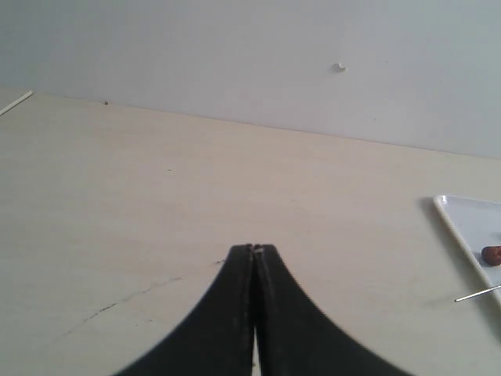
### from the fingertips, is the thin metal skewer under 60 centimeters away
Yes.

